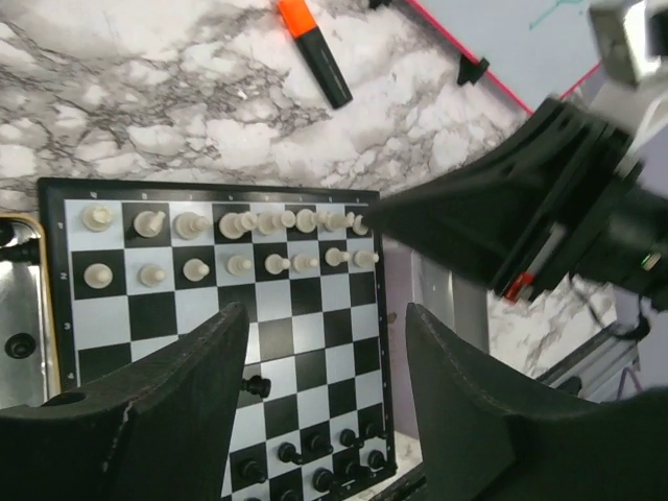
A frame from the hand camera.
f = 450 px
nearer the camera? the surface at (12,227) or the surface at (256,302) the surface at (12,227)
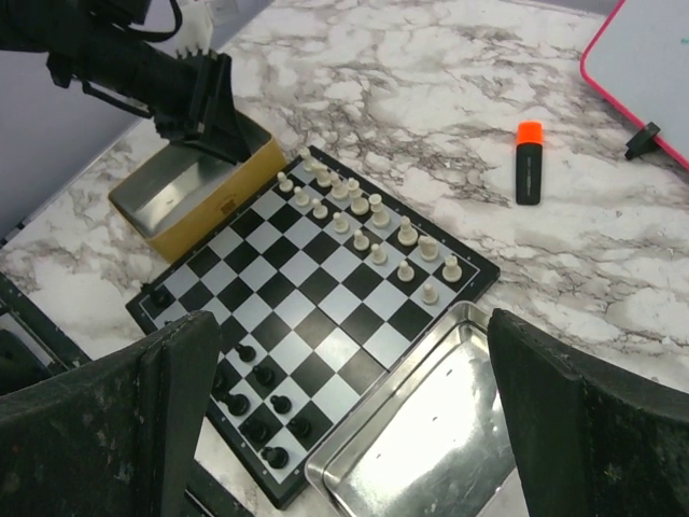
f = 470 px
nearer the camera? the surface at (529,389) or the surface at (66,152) the surface at (529,389)
